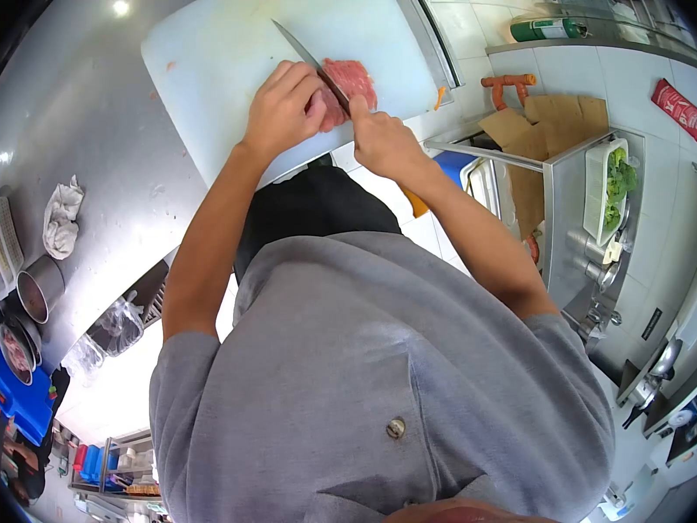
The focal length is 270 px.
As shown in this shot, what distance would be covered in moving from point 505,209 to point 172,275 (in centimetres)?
137.2

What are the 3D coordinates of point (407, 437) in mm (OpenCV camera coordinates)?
(36, 108, 135)

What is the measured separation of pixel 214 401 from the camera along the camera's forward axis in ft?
0.544

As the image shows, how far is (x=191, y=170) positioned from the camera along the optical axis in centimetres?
34.2

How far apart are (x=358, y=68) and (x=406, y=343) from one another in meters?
0.371

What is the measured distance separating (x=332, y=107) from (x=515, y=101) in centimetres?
138.5

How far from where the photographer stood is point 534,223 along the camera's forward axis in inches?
50.78

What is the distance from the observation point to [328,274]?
0.890ft

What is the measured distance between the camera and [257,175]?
294 mm

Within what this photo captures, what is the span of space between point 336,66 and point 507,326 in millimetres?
383

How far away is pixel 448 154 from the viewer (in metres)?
1.278

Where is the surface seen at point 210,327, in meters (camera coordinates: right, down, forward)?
(-0.161, 0.077, 0.277)

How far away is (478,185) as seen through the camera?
3.431ft

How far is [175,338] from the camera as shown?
0.221 metres

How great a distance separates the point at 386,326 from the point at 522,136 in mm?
1373

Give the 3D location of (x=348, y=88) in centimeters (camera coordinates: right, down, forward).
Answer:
(-0.2, -24.4, 32.0)

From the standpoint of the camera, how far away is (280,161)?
1.232ft
